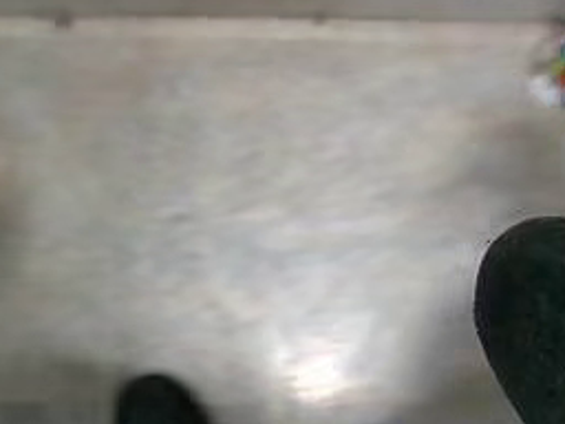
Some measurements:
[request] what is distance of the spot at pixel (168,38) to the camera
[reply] 693 mm.
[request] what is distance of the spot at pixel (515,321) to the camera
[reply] 101 mm.
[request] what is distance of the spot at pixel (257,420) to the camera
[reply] 673 mm.
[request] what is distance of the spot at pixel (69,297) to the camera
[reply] 664 mm.
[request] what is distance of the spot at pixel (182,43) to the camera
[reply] 694 mm.
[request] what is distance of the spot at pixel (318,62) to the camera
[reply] 706 mm.
